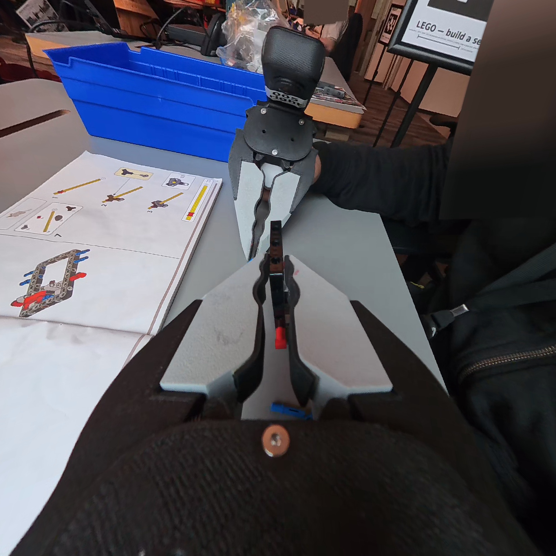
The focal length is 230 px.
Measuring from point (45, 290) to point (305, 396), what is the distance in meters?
0.229

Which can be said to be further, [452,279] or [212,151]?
[212,151]

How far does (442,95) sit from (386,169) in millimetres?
5543

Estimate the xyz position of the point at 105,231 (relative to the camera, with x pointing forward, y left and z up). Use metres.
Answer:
(0.245, 0.181, 0.049)

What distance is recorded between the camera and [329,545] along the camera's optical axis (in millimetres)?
38

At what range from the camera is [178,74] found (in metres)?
0.471

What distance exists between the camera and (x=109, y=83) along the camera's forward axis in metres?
0.327

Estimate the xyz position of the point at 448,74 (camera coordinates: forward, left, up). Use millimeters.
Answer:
(3891, -2842, 3398)

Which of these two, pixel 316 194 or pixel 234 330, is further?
pixel 316 194

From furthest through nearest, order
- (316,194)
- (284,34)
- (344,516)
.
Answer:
1. (316,194)
2. (284,34)
3. (344,516)

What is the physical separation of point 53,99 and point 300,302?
688 millimetres

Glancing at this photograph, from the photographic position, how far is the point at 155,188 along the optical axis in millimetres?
313

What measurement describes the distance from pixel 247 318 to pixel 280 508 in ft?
0.176

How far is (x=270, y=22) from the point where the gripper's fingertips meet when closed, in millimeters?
711

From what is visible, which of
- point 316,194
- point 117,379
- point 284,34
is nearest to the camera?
point 117,379

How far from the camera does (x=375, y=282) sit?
0.886 ft

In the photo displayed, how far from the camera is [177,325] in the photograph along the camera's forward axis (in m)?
0.083

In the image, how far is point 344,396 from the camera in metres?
0.063

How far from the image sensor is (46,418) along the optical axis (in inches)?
5.32

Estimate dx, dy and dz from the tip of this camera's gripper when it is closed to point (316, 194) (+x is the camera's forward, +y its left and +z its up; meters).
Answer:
(0.232, -0.063, 0.122)

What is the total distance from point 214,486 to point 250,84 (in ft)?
2.024

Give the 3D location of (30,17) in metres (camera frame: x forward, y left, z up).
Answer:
(1.984, 2.102, 2.215)

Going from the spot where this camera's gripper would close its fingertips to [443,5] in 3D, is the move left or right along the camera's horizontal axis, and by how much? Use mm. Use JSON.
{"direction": "right", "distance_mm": 372}

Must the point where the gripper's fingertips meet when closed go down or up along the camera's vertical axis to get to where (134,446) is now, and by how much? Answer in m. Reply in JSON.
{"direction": "down", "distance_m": 0.053}

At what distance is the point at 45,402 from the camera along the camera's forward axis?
140 mm

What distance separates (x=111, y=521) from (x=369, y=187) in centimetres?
40.1

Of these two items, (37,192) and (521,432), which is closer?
(521,432)
